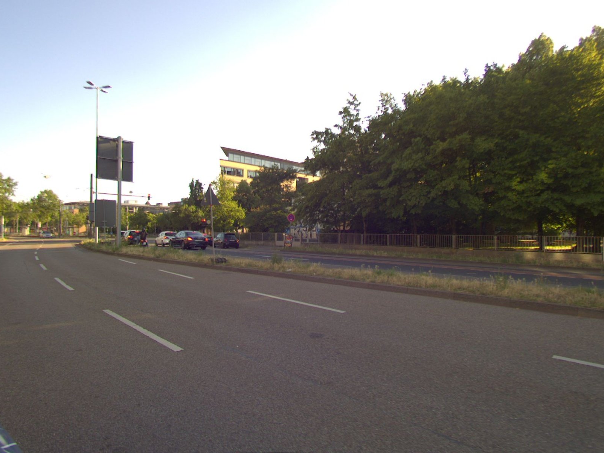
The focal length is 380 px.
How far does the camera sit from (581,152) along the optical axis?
18.0 metres

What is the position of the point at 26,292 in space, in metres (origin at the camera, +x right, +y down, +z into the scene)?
(-6.58, 1.54, 8.58)

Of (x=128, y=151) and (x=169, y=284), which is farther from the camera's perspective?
(x=128, y=151)

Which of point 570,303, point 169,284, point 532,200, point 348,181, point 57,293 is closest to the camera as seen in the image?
point 570,303

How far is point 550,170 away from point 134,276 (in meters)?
19.4

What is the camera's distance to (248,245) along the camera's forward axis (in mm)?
42203

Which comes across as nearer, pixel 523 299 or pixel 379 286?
pixel 523 299

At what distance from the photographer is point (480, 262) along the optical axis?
19538mm

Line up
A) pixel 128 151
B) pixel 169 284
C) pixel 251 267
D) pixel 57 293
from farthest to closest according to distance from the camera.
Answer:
pixel 128 151 → pixel 251 267 → pixel 169 284 → pixel 57 293

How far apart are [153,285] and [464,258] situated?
17.3 m

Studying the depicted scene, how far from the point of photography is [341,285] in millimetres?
9545

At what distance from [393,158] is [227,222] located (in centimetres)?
3251

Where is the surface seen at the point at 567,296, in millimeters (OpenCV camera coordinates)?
(4814, 1233, 7209)

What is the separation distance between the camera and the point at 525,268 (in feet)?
57.6

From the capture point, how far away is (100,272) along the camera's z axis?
41.3 ft

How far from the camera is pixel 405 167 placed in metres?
21.4

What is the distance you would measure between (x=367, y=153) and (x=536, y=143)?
1172cm

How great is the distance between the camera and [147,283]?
10.0m

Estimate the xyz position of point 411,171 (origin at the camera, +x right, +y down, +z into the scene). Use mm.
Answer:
(6574, -3257, 23319)

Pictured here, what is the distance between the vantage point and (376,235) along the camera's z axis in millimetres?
35683

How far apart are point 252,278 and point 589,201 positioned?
614 inches

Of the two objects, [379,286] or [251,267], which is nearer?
[379,286]

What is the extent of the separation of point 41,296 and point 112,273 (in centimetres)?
420
